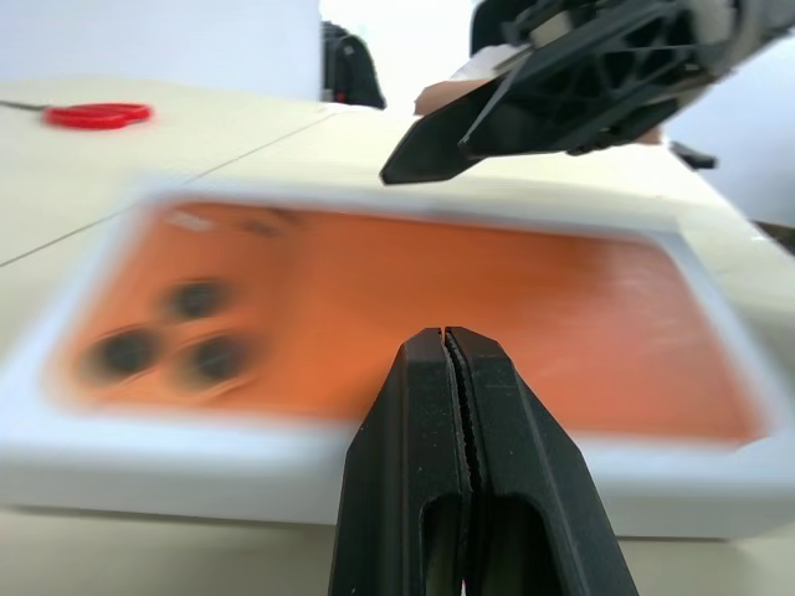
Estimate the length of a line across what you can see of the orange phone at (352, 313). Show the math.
Actual size ≈ 15.4 cm
Edge pixels: (96, 298), (714, 335)
Size in pixels = √((714 - 96)² + (335 - 298)²) = 619 px
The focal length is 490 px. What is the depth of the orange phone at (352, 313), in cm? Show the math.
Depth = focal length × actual size / size in pixels = 490 × 15.4 / 619 = 12.2 cm
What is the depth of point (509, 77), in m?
0.132
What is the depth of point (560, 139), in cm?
14.0
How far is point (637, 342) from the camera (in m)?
0.120
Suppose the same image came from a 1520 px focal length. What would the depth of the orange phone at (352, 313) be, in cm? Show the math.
Depth = focal length × actual size / size in pixels = 1520 × 15.4 / 619 = 37.8 cm
